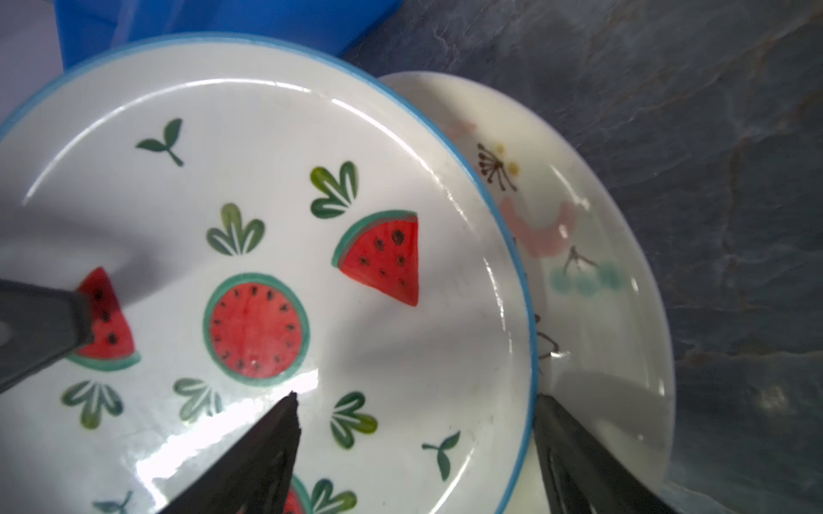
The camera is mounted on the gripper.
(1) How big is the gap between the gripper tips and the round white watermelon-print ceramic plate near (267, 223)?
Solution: 8.2cm
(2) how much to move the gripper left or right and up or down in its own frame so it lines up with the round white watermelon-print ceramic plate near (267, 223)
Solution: left by 5.5cm, up by 4.6cm
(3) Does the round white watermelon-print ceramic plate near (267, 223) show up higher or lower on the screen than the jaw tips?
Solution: higher
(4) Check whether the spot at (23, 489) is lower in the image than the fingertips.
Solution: yes
